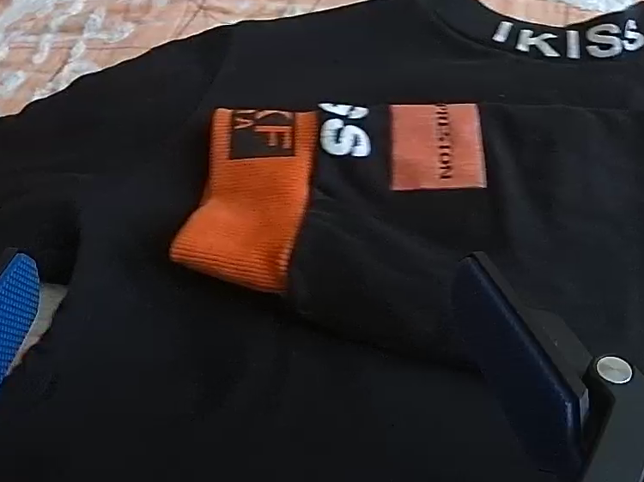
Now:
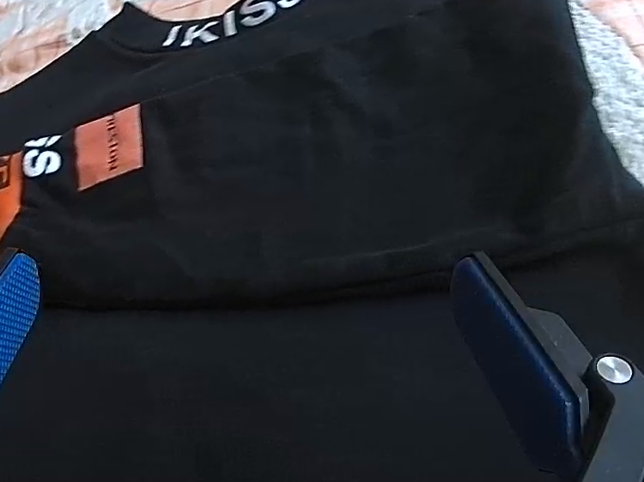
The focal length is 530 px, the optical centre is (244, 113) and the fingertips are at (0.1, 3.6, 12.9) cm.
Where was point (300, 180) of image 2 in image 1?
out of view
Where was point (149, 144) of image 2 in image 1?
[493, 161]
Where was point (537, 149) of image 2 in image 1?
out of view
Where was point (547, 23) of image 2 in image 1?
out of view
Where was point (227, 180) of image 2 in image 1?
[586, 237]
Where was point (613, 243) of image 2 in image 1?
out of view
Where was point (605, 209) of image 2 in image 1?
out of view
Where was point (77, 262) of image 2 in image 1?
[407, 293]
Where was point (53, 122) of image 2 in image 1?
[341, 84]
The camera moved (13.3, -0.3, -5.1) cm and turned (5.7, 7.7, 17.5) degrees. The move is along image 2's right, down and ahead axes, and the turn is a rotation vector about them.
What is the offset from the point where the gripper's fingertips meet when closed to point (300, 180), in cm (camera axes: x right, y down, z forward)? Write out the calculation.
Same point in image 1: out of view, so can't triangulate
Estimated depth ≈ 22.7 cm
Right of the camera = (x − centre x) × depth / focal length = (300 − 244) × 22.7 / 530 = 2.4 cm
Down from the camera = (y − centre y) × depth / focal length = (180 − 113) × 22.7 / 530 = 2.9 cm
Offset = (right, down, depth) − fingertips = (2.4, 2.9, 22.7) − (0.1, 3.6, 12.9) = (2.3, -0.7, 9.8) cm
Between the fingers? no
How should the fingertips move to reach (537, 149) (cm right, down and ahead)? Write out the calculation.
Same point in image 1: out of view, so can't triangulate
Estimated depth ≈ 18.4 cm
Right of the camera ≈ 11.5 cm
Down from the camera ≈ 1.4 cm
Offset = (right, down, depth) − fingertips = (11.5, 1.4, 18.4) − (0.1, 3.6, 12.9) = (11.4, -2.2, 5.5) cm
Between the fingers? no
